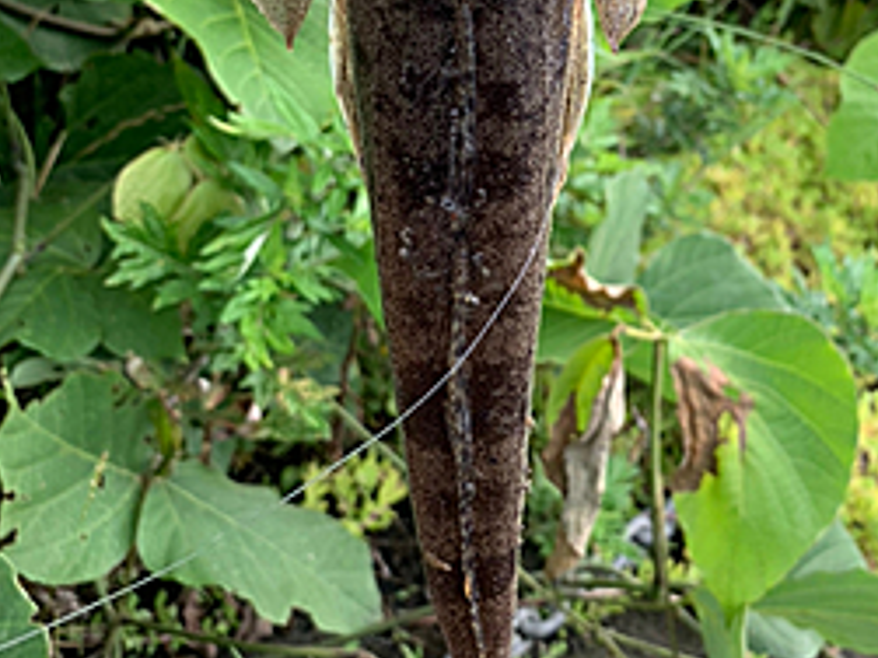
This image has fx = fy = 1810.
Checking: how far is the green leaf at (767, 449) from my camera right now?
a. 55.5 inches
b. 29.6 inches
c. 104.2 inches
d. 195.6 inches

b

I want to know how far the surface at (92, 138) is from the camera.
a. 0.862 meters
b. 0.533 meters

a

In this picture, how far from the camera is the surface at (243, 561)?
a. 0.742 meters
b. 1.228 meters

a

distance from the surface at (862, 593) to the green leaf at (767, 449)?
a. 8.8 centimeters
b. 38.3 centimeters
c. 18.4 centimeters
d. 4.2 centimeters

a

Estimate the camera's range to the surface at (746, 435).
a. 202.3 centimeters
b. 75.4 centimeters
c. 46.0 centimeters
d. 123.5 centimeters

b

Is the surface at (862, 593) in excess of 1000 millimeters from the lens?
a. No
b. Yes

a

